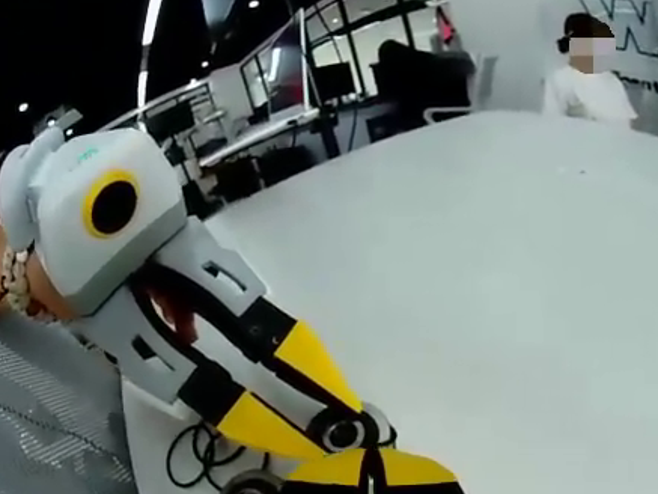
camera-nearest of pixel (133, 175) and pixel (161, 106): pixel (133, 175)
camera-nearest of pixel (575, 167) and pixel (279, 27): pixel (575, 167)
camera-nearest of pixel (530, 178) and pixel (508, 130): pixel (530, 178)
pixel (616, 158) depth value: 37.6 cm
